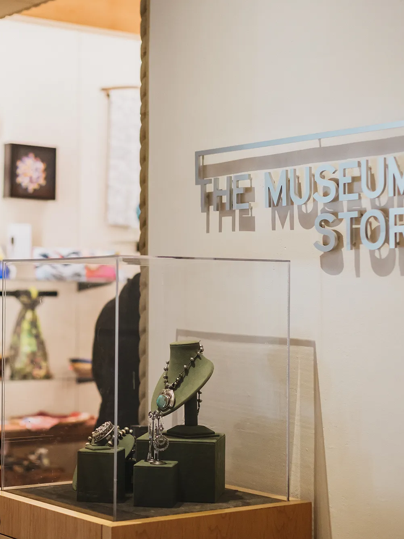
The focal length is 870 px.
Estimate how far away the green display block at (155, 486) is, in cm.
182.3
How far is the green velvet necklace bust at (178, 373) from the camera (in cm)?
194.2
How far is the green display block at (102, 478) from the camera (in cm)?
184.6
